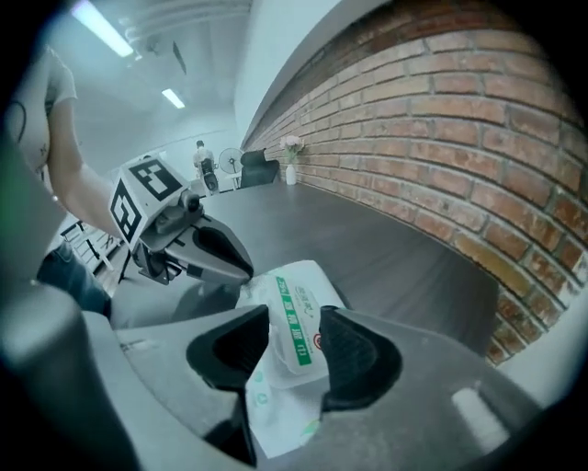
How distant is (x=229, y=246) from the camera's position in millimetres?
182

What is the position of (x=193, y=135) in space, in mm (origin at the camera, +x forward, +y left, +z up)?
(2719, 2763, 2712)

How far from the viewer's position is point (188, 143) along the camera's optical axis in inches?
108.47

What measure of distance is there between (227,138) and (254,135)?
1944 mm

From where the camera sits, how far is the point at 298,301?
13.9 centimetres

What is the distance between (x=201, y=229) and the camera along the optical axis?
16.4 cm

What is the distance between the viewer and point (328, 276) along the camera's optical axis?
22.3 cm

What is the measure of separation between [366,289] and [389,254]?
0.369 feet

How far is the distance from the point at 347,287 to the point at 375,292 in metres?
0.04

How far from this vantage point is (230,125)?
119.40 inches

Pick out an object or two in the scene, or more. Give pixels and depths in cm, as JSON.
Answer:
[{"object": "lid", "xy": [292, 316], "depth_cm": 12.5}]

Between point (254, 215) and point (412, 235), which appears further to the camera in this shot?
point (254, 215)

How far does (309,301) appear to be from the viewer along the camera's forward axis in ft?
0.47

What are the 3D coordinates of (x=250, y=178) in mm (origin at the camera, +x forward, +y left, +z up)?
(1361, 483, 608)

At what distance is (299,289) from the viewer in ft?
0.50

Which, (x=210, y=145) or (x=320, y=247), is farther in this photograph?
(x=210, y=145)

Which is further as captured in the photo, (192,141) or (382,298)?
(192,141)

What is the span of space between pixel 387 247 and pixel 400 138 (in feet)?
1.04
